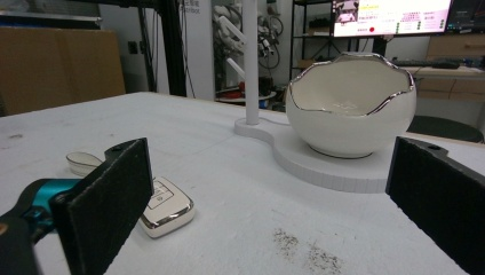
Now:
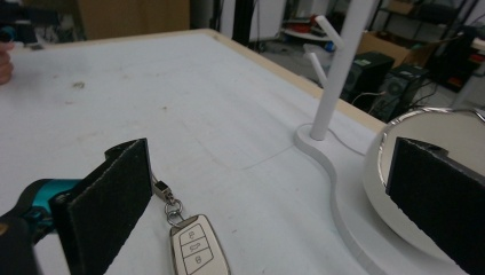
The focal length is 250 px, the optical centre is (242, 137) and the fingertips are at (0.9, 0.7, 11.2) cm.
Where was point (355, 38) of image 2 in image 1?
[253, 32]
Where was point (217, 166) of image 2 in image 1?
[169, 156]
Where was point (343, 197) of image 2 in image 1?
[282, 146]
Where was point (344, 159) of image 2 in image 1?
[278, 129]
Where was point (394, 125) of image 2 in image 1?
[298, 79]
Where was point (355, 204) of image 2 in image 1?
[293, 148]
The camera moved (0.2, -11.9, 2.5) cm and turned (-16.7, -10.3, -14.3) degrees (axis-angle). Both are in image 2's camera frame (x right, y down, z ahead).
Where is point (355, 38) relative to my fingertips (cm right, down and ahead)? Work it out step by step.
Match in image 1: (253, 32)
Lens distortion: small
With the camera's turn undone = (253, 32) rotated by (16.7, 10.3, 14.3) degrees = (348, -61)
Disparity in y = -61 - 38 = -99 px
Pixels from centre = -61 - 137 = -198 px
Depth = (focal length × move down - pixels from centre × move ahead) / disparity = (250 × (-11.9) - (-198) × 2.5) / (-99) = (-2975 - (-495)) / (-99) = -2480 / (-99) = 25.1 cm
Right of the camera ≈ 11.5 cm
Down from the camera ≈ -10.0 cm
Offset = (right, down, depth) - fingertips = (11.5, -10.0, 25.1) - (0.9, 0.7, 11.2) = (10.6, -10.7, 13.9) cm
If I closed now, would that point be between the fingertips? no
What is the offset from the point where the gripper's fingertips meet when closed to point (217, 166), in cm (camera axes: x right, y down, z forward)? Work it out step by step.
Match in image 1: (169, 156)
Lens distortion: small
With the camera's turn undone = (169, 156) rotated by (16.7, 10.3, 14.3) degrees = (221, 70)
Disparity in y = 70 - 166 = -96 px
Pixels from centre = 70 - 137 = -67 px
Depth = (focal length × move down - pixels from centre × move ahead) / disparity = (250 × (-11.9) - (-67) × 2.5) / (-96) = (-2975 - (-167.5)) / (-96) = -2807.5 / (-96) = 29.2 cm
Right of the camera ≈ -2.8 cm
Down from the camera ≈ 3.5 cm
Offset = (right, down, depth) - fingertips = (-2.8, 3.5, 29.2) - (0.9, 0.7, 11.2) = (-3.7, 2.8, 18.0) cm
If I closed now, would that point be between the fingertips? no
